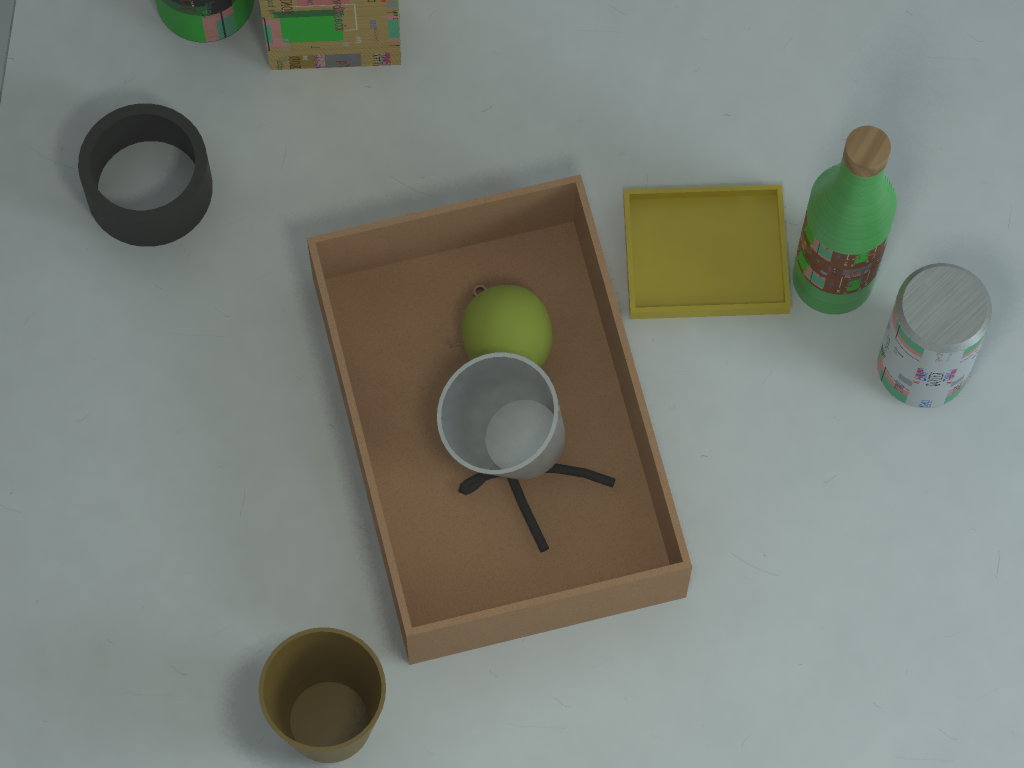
**What depth would a depth sensor at the camera report for point (525, 702)? Round it.**
7 feet.

**Would point (471, 347) be more than 12 feet from the camera in this shot?**
Nope.

**How far off is the bottle at (846, 226) from whoever took this picture? Round it.**
7 feet.

**For this image, determine the depth of the can at (934, 335). Round it.**
7 feet.

**From the camera's point of view, is point (430, 411) more than 10 feet away?**
Nope.

**distance from camera to the tray at (706, 251)? Round it.**
8 feet.

**I'd like the distance from the camera to point (737, 569). Round it.**
7 feet.

